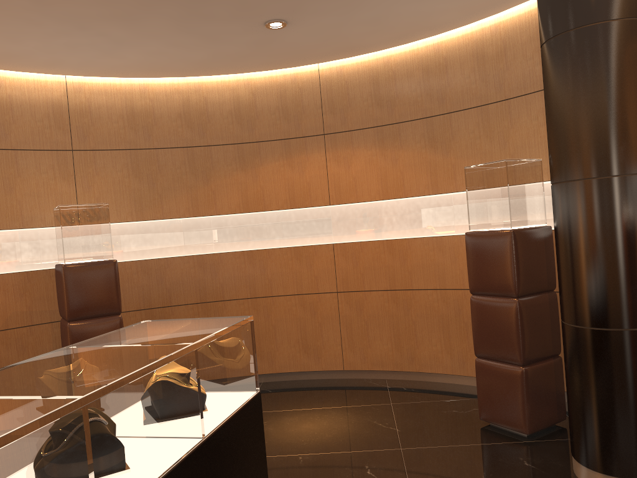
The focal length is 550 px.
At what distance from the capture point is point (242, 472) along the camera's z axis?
7.98 feet

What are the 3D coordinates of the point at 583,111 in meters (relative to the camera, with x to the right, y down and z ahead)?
(1.47, -0.70, 3.05)

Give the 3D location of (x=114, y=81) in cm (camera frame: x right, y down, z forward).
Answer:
(-210, -161, 566)

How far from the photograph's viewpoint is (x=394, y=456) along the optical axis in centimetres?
383

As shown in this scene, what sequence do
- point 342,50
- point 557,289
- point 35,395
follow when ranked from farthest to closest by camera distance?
1. point 342,50
2. point 557,289
3. point 35,395

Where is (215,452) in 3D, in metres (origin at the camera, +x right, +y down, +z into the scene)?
(-0.41, 0.85, 2.19)

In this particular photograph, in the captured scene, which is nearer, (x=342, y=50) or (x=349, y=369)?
(x=342, y=50)

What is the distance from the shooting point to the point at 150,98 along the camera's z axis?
577 cm

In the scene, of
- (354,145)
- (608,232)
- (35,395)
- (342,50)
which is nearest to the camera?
(35,395)

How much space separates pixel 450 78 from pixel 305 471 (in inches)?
143

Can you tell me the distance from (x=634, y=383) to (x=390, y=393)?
101 inches

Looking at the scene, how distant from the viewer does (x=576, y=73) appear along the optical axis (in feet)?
10.0

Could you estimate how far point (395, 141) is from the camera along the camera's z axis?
18.1 feet

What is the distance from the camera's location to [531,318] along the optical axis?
12.9 feet

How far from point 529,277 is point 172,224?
362 centimetres

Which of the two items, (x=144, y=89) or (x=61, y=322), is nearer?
(x=61, y=322)

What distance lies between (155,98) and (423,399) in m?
4.03

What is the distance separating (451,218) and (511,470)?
242cm

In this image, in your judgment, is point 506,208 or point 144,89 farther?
point 144,89

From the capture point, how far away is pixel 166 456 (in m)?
1.86

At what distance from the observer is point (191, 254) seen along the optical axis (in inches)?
231

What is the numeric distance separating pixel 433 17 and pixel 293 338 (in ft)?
11.3

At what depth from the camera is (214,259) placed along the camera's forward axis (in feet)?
19.4
